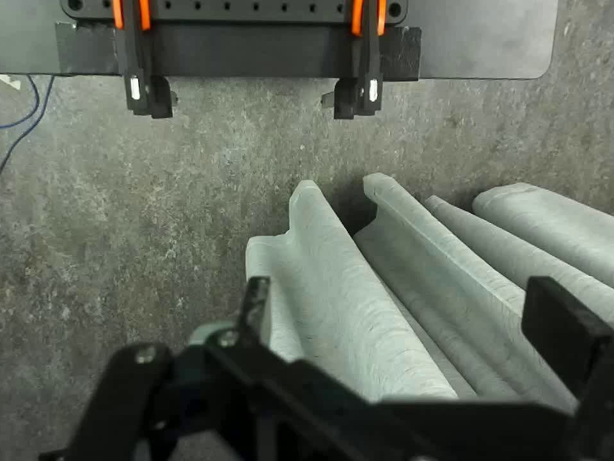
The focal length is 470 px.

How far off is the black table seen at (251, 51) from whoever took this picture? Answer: 0.41m
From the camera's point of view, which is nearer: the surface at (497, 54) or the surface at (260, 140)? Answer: the surface at (497, 54)
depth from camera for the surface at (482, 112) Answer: 1.45m
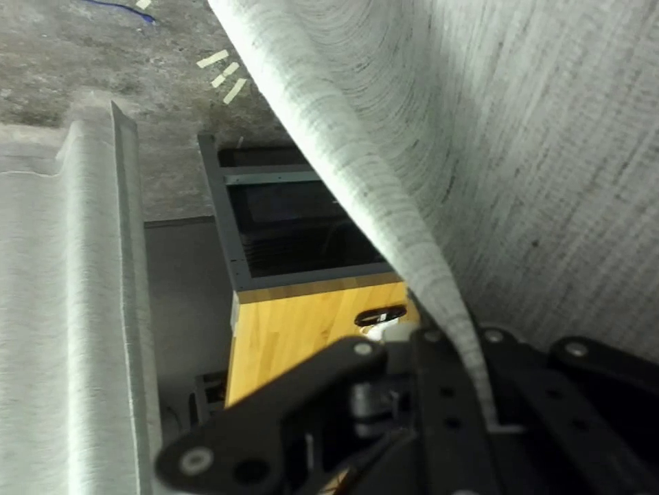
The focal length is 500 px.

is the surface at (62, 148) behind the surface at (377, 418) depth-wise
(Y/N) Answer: Y
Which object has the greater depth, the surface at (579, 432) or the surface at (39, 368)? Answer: the surface at (39, 368)
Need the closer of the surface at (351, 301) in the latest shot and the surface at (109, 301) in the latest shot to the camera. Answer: the surface at (109, 301) in the latest shot
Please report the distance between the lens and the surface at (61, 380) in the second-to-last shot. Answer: 1.49m
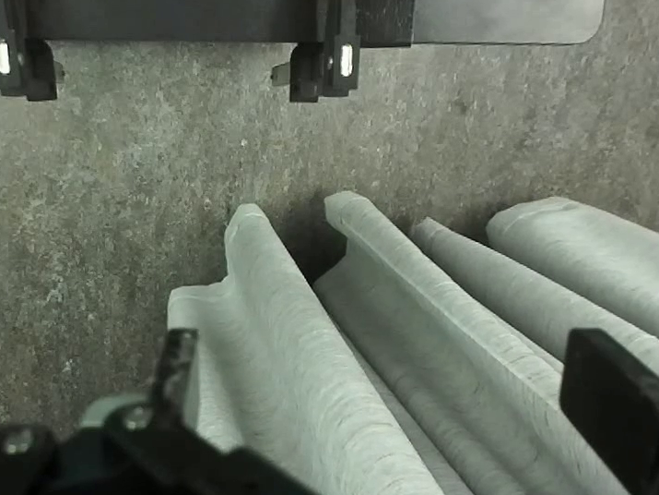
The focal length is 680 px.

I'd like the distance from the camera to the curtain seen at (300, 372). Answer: 0.75m
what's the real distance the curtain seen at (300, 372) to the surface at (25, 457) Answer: 0.66m
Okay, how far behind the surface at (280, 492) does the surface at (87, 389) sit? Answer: 1.35m
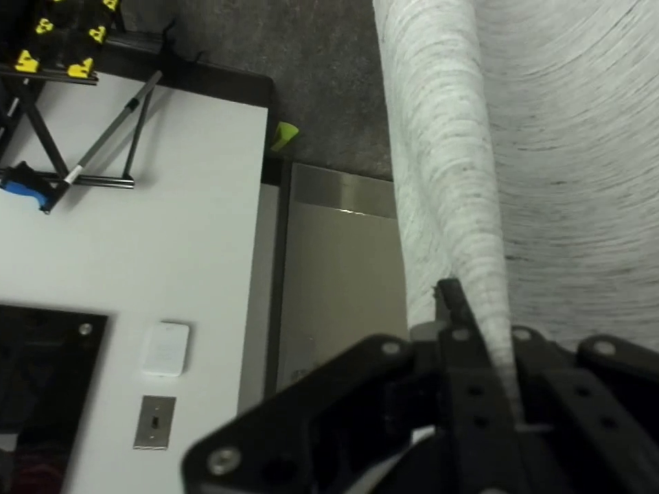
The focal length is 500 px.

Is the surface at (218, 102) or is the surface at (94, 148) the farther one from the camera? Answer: the surface at (218, 102)
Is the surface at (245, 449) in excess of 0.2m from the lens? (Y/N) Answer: N
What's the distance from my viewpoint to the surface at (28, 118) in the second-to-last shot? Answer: 1.27m
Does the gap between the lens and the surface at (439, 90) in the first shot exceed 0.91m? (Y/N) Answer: Y
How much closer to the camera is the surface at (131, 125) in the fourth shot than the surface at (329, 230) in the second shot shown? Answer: 0.33m
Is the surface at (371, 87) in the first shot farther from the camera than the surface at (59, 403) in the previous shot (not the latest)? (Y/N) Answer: N
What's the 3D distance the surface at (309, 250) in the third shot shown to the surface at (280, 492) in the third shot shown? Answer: 1.40m
